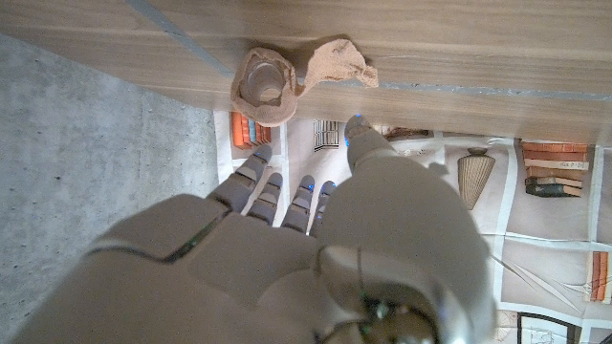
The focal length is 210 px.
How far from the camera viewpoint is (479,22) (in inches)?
5.24

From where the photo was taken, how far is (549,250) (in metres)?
0.469

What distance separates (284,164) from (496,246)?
0.532 metres

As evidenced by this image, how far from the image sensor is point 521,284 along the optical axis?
488 millimetres

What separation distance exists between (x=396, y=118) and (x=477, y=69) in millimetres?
219

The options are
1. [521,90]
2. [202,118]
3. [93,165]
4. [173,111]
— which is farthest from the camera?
[202,118]

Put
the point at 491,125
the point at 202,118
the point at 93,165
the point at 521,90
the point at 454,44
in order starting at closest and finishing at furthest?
the point at 454,44 < the point at 521,90 < the point at 93,165 < the point at 491,125 < the point at 202,118

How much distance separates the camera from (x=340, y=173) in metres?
0.538

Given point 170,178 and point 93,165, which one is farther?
point 170,178

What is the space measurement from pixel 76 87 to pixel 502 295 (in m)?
0.883

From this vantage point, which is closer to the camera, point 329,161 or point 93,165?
point 93,165

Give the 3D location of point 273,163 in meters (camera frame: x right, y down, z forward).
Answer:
(-0.094, -0.037, 0.551)

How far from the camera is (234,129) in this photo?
1.853 ft

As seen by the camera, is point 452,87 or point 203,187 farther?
point 203,187

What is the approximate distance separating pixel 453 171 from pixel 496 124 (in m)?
0.130

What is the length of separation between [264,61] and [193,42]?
0.076 metres

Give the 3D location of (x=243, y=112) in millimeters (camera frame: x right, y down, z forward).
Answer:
(-63, -59, 201)

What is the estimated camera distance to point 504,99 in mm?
253

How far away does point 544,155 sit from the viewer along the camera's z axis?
1.523 feet

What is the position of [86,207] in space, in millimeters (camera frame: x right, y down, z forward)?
(-348, 41, 331)

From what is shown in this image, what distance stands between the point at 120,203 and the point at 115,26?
0.307m

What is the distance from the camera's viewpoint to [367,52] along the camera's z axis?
0.182 metres

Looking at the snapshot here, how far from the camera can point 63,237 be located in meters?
0.308
